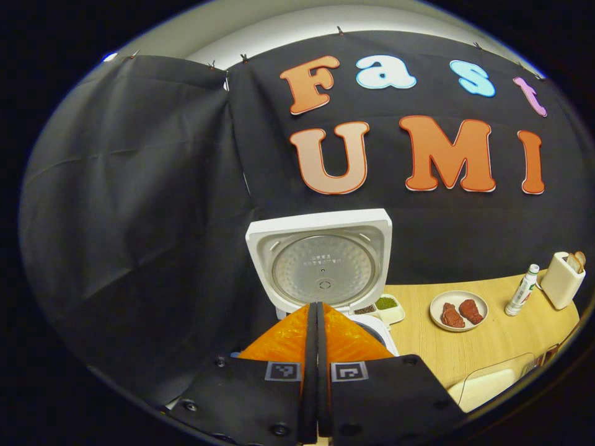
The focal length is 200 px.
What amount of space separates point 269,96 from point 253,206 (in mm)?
686

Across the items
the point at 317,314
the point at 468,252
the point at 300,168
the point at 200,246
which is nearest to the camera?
the point at 317,314

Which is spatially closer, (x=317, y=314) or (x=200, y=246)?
(x=317, y=314)

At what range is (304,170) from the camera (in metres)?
0.861

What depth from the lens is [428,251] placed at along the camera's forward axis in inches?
24.58

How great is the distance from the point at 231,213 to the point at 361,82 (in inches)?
34.44

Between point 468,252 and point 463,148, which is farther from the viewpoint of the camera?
point 468,252

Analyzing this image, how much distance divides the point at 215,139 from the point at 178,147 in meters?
0.238

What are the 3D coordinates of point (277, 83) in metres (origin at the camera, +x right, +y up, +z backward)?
(-0.119, 0.816, -0.780)

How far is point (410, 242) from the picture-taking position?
66.2 centimetres

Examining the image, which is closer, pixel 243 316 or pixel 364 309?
pixel 364 309

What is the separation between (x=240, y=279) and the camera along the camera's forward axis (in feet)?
2.978

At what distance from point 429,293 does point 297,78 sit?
1.186 m

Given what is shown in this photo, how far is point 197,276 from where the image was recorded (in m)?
0.690

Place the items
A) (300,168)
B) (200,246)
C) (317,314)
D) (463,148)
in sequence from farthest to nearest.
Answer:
(300,168) → (200,246) → (463,148) → (317,314)

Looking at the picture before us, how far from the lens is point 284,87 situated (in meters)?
0.770

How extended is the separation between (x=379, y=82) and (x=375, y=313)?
0.926 meters

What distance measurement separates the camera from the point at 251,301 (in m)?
0.964

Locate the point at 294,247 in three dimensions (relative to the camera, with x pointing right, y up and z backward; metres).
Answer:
(-0.005, -0.047, -0.336)

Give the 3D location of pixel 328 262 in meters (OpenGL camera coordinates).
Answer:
(0.054, -0.081, -0.344)

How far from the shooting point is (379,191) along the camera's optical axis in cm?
68.8

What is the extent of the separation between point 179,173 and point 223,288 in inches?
22.82

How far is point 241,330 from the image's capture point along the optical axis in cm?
87.1
